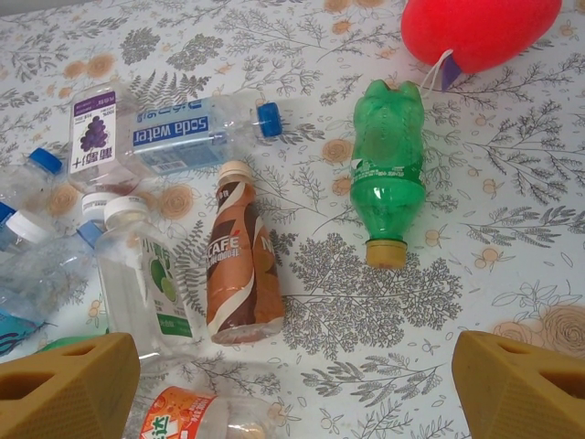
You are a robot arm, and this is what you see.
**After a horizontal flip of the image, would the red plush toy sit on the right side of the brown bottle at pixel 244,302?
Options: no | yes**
no

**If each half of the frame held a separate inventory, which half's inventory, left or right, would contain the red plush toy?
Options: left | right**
right

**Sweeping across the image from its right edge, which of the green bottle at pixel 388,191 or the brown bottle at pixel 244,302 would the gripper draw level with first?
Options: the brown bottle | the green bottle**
the green bottle

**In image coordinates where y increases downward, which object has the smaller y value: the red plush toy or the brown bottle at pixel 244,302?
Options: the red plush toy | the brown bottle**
the red plush toy

